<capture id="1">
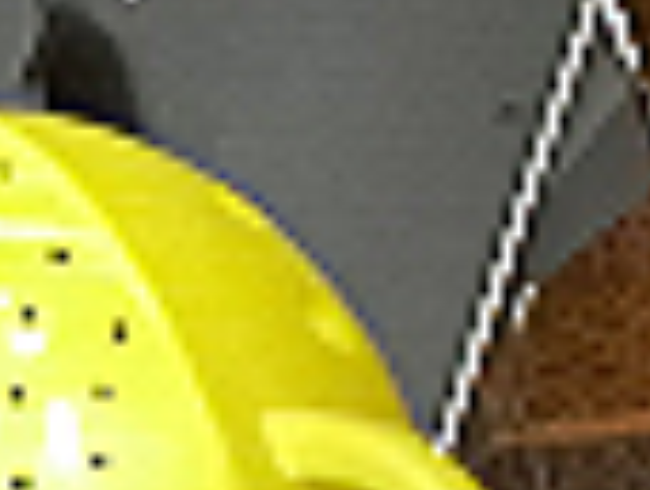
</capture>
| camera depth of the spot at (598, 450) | 71.0 centimetres |
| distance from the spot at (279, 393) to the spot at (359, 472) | 1.8 centimetres |
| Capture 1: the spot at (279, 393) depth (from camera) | 12.7 centimetres |
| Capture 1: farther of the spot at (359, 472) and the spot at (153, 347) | The spot at (153, 347) |
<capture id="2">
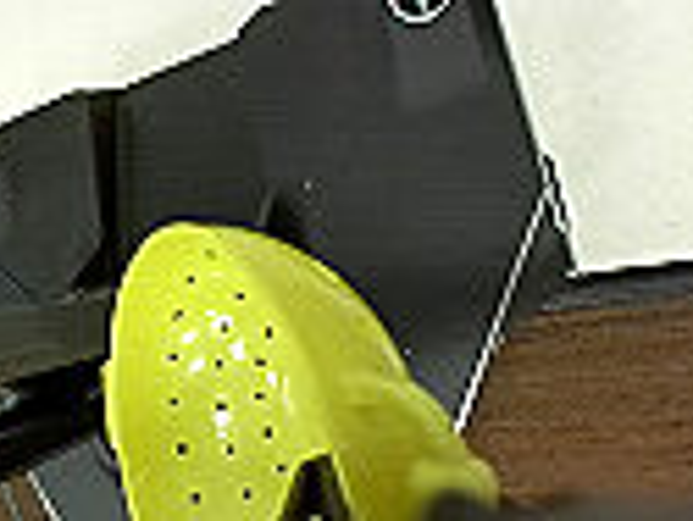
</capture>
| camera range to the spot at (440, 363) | 39.3 centimetres |
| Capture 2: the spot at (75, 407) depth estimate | 21.8 centimetres |
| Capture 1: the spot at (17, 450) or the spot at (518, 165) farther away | The spot at (518, 165) |
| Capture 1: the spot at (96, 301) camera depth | 18.4 centimetres |
